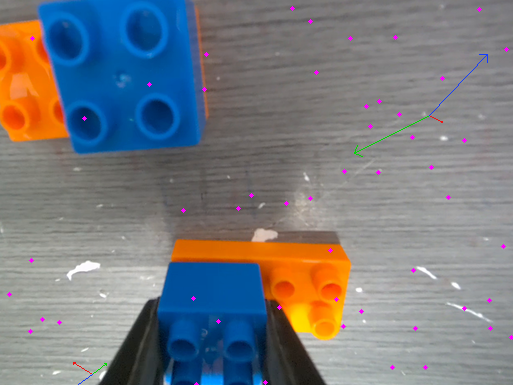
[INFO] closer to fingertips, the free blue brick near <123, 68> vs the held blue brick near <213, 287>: The held blue brick
